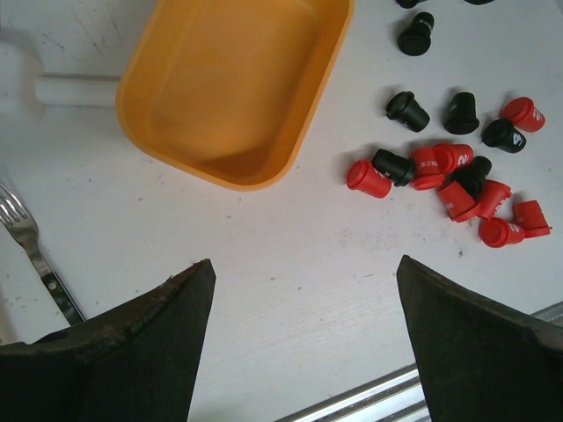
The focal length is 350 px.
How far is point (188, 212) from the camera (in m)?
0.360
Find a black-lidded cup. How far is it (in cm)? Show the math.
Position in the image: (403, 109)
Edge pixels: (394, 96), (419, 131)
Span in pixels = √((419 − 394)² + (131 − 96)²) = 43 px
True span ≈ 4.9 cm
Depth = focal length × true span ÷ span in pixels = 350 × 4.9 ÷ 43 = 39.9 cm
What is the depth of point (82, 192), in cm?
34.0
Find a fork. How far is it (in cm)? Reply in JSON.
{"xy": [16, 219], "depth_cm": 32.6}
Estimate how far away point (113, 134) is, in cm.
34.7
